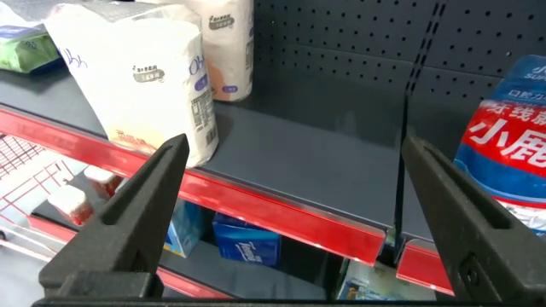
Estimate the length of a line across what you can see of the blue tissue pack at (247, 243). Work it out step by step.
True span ≈ 13.9 cm
Endpoints: (215, 233), (279, 254)
Span in the image = √((279 − 215)² + (254 − 233)²) = 67 px
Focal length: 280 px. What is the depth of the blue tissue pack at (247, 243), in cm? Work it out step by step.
Distance = focal length × true span ÷ span in the image = 280 × 13.9 ÷ 67 = 58.1 cm
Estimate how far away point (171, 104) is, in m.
0.281
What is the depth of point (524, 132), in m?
0.227
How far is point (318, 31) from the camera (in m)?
0.474
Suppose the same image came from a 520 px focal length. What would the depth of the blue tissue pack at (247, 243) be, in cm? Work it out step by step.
Distance = focal length × true span ÷ span in the image = 520 × 13.9 ÷ 67 = 107.9 cm
